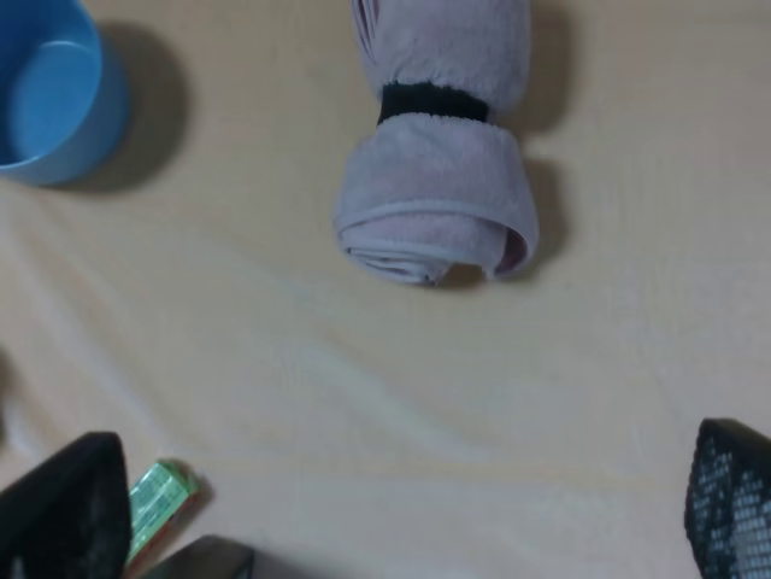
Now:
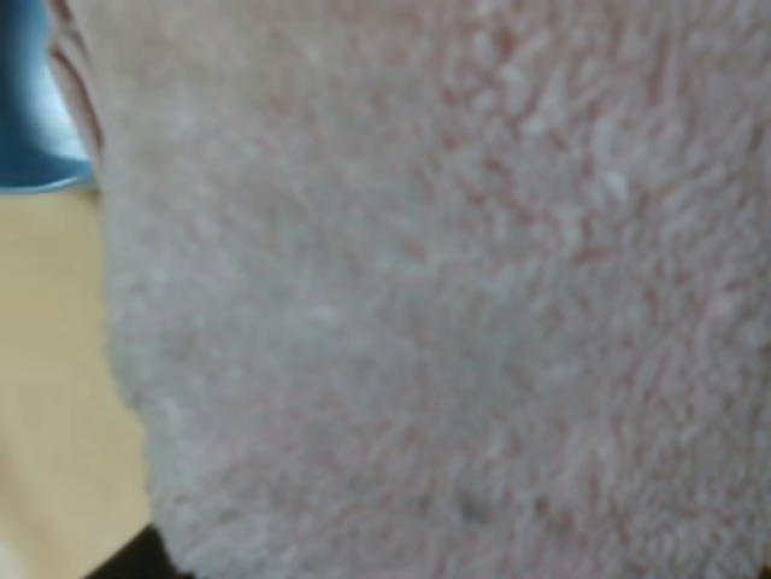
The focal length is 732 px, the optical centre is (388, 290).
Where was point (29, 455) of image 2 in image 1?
[43, 377]
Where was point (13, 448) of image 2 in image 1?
[31, 375]
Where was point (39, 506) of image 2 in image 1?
[54, 411]
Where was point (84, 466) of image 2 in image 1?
[82, 373]
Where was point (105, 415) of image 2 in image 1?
[91, 334]
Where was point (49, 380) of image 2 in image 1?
[50, 321]
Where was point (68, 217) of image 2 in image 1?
[48, 212]
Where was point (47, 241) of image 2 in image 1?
[36, 231]
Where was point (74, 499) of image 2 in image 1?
[78, 399]
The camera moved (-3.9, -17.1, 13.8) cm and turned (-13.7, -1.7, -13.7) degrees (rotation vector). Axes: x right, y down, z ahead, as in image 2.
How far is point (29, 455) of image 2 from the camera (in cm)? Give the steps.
In image 1: (43, 377)
Lens distortion: small
With the camera's turn undone = (43, 377) rotated by (13.7, 1.7, 13.7) degrees = (75, 121)
Shift in y = 121 - 455 = -334 px
Pixels from centre = 121 - 290 = -169 px
Depth = (focal length × move down - pixels from centre × move ahead) / shift = (732 × (-17.1) - (-169) × 13.8) / (-334) = (-12517.2 - (-2332.2)) / (-334) = -10185 / (-334) = 30.5 cm
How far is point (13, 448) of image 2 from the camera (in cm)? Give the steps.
In image 1: (31, 375)
Lens distortion: small
With the camera's turn undone = (31, 375) rotated by (13.7, 1.7, 13.7) degrees = (63, 116)
Shift in y = 116 - 448 = -332 px
Pixels from centre = 116 - 290 = -174 px
Depth = (focal length × move down - pixels from centre × move ahead) / shift = (732 × (-17.1) - (-174) × 13.8) / (-332) = (-12517.2 - (-2401.2)) / (-332) = -10116 / (-332) = 30.5 cm
